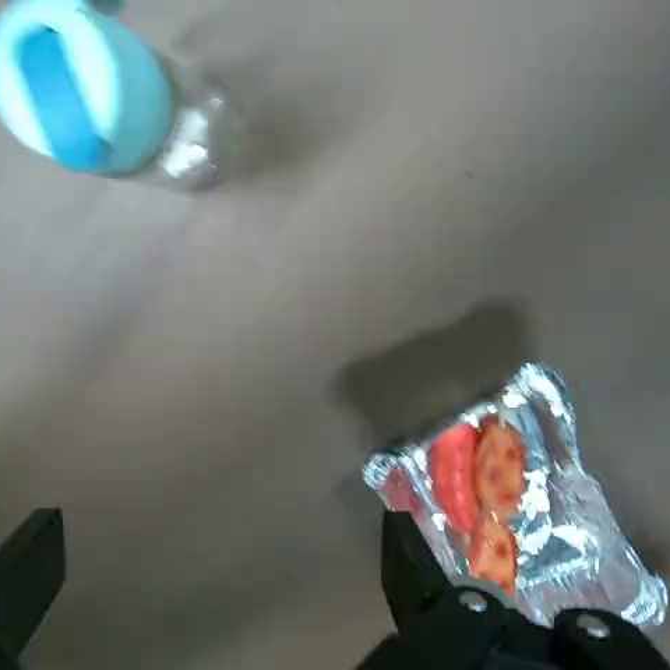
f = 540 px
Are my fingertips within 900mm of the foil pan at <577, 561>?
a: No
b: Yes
b
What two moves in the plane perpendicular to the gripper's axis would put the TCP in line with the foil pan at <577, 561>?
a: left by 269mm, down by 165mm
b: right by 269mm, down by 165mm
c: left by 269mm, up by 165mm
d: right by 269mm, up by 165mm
b
